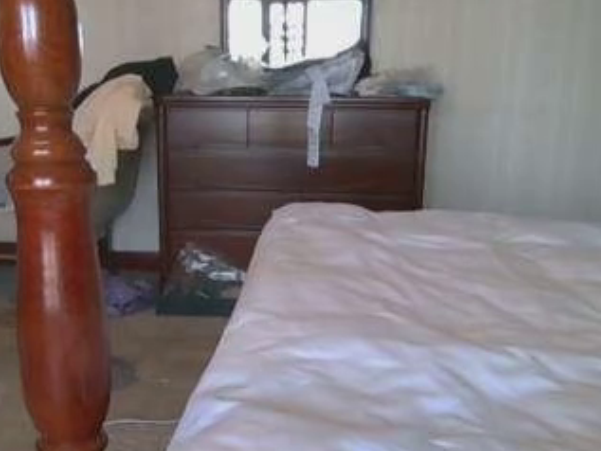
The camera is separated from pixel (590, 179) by 150 in.
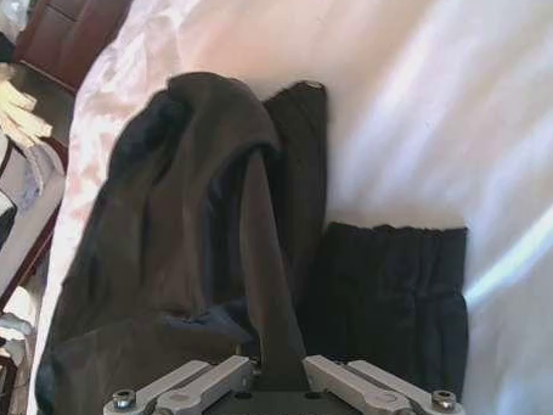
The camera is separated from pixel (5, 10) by 105 in.
